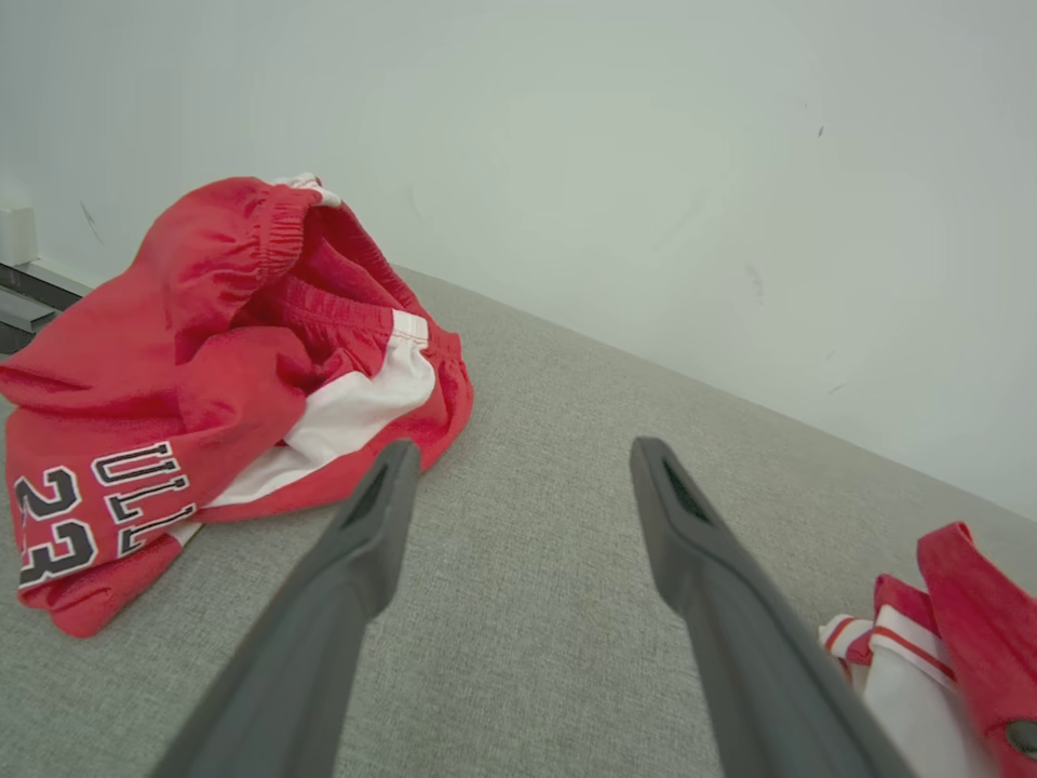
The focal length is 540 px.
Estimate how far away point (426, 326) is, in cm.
28.0
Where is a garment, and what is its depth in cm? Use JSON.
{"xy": [215, 390], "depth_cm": 18.6}
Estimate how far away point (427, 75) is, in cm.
58.5
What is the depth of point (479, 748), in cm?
16.9
